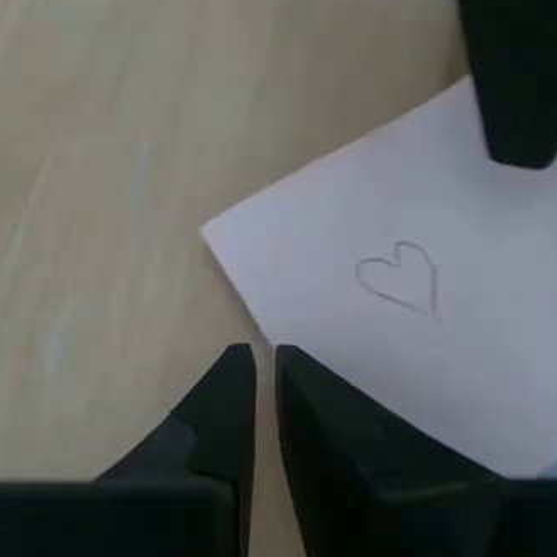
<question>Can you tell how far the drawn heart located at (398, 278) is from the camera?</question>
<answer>4.6 in</answer>
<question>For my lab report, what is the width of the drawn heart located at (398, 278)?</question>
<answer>0.6 in</answer>
